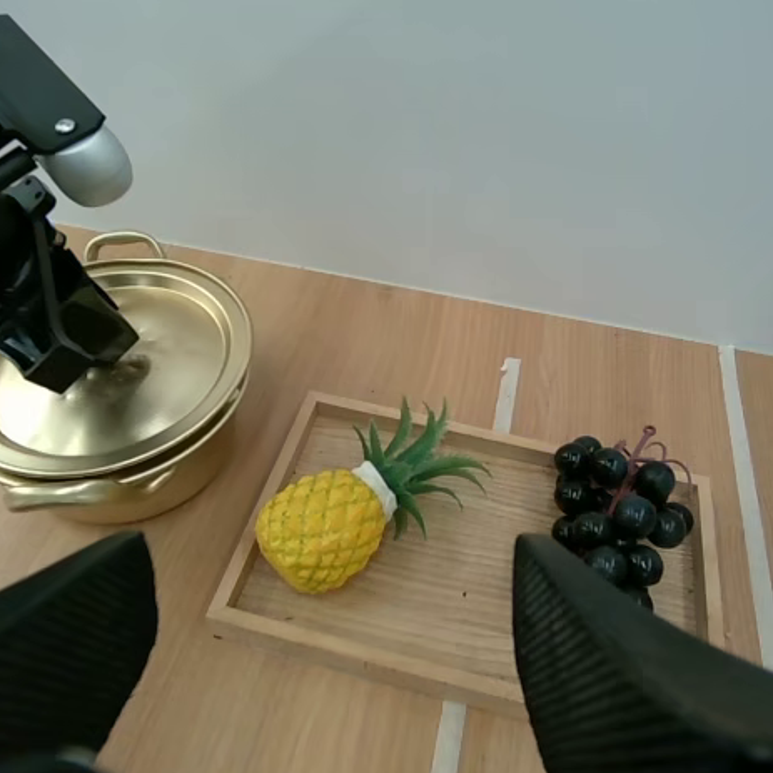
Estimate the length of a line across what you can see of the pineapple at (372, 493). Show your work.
True span: about 10.6 cm
Endpoints: (268, 559), (435, 455)
Span in the image = sqrt((435 - 268)^2 + (559 - 455)^2) = 197 px
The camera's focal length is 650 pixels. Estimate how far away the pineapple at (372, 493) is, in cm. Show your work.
Distance from the camera = focal length * true span / span in the image = 650 * 10.6 / 197 = 35.0 cm
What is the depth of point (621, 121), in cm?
40.1
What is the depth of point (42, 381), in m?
0.280
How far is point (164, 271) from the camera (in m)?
0.422
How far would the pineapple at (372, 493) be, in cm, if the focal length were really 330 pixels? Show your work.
Distance from the camera = focal length * true span / span in the image = 330 * 10.6 / 197 = 17.8 cm
